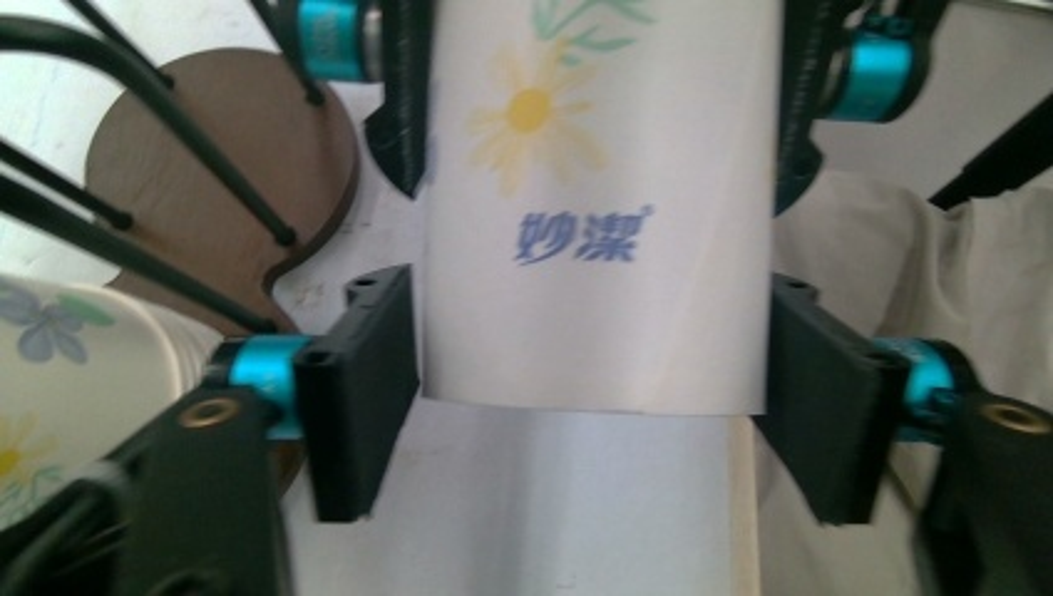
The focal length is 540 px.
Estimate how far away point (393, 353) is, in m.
0.082
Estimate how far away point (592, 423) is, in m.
0.210
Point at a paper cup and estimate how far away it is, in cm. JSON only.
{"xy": [602, 172], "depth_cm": 5.8}
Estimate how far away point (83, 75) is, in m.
0.239
